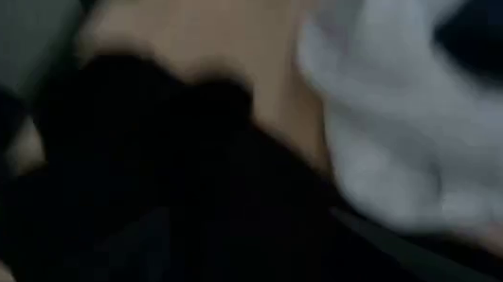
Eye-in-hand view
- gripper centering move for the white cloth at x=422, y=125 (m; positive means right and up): (0.104, 0.017)
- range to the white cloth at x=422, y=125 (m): 0.170
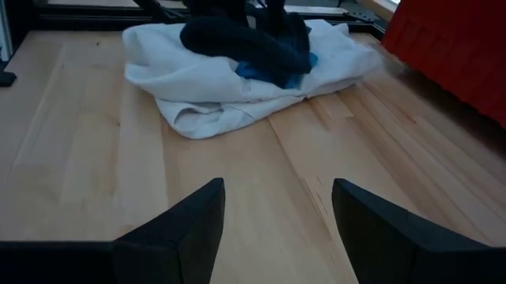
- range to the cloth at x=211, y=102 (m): 0.316
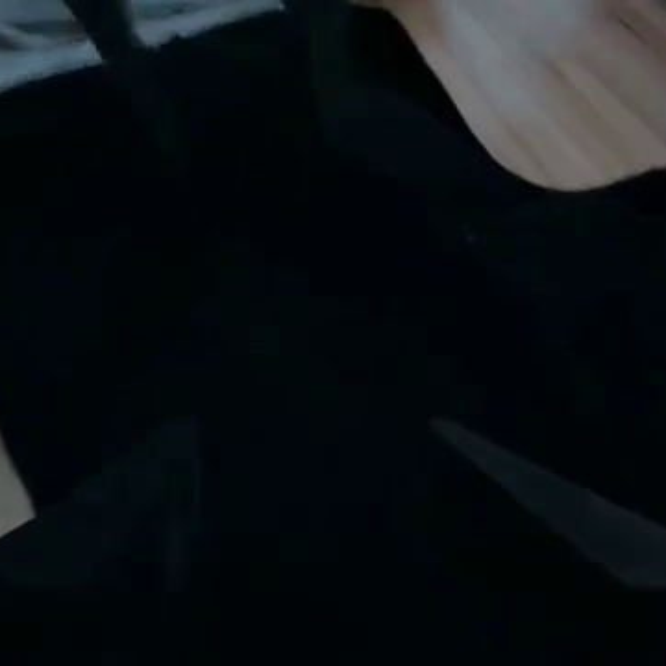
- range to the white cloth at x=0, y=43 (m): 0.284
